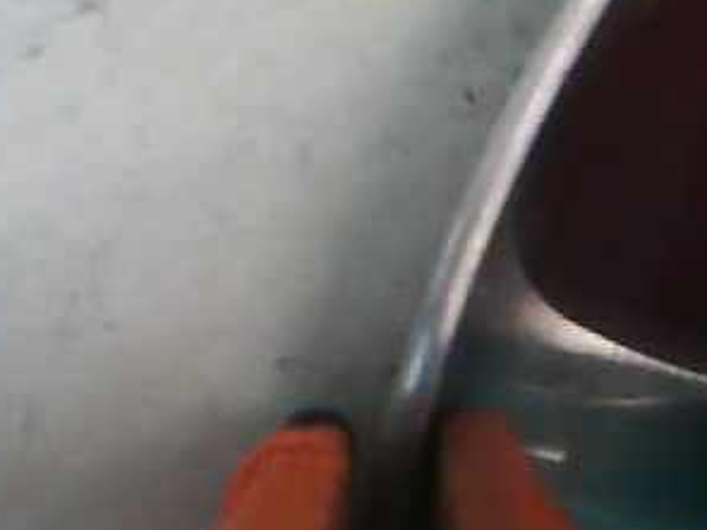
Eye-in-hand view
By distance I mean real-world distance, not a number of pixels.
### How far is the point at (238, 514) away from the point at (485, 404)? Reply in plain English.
The direct distance between the point at (238, 514) and the point at (485, 404) works out to 3.1 centimeters.

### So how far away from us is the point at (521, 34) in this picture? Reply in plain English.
The point at (521, 34) has a depth from the camera of 11.7 centimeters.

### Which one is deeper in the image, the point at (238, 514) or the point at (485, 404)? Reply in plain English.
Seen from the camera, of the point at (485, 404) and the point at (238, 514) the further one is the point at (485, 404).

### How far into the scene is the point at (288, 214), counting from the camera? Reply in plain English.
Seen from the camera, the point at (288, 214) lies at a depth of 11.5 centimeters.

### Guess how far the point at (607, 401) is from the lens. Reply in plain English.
The point at (607, 401) has a depth from the camera of 12.1 centimeters.

